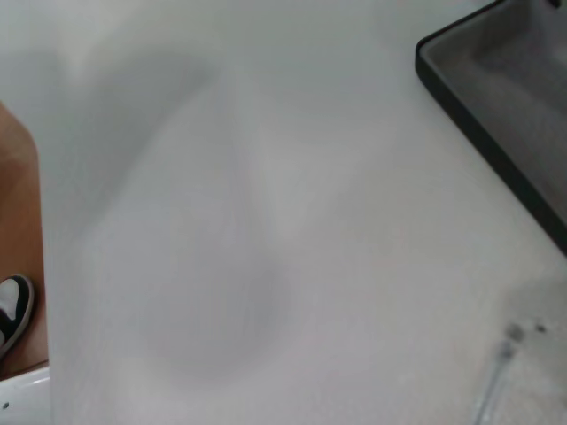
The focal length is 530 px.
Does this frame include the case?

Yes

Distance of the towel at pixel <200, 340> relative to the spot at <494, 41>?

I don't see any towel in this image.

